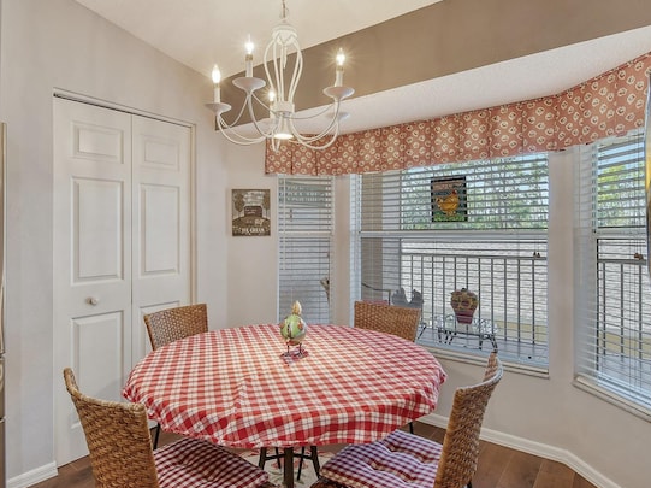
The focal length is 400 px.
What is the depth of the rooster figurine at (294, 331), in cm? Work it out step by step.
Edge pixels: (293, 302), (300, 356)
True span ≈ 23.6 cm
Apparent span = √((300 − 293)² + (356 − 302)²) = 54 px
Distance from the camera = focal length × true span ÷ apparent span = 400 × 23.6 ÷ 54 = 174.8 cm
